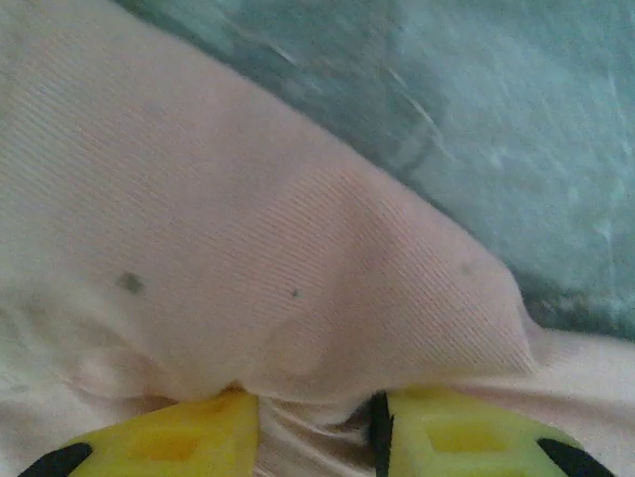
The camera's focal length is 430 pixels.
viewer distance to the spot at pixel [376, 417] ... 8 centimeters
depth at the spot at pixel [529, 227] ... 8 centimeters
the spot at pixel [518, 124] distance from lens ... 8 centimeters
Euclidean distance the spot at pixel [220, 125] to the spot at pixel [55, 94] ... 3 centimeters
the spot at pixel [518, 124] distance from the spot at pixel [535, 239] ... 2 centimeters
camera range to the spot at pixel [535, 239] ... 8 centimeters
